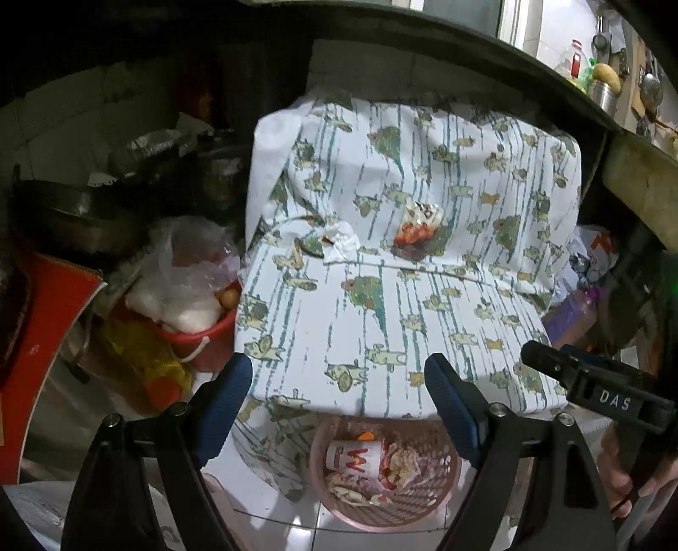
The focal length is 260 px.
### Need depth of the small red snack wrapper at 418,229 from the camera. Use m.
0.445m from the camera.

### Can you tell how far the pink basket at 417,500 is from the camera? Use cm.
32.6cm or so.

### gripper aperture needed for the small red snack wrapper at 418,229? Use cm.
About 6.5cm.

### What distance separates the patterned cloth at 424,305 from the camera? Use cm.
Estimated at 40.7cm.

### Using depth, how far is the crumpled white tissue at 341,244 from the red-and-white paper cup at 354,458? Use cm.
About 37.2cm.

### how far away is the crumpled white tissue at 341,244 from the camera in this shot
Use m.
I'd say 0.434m.

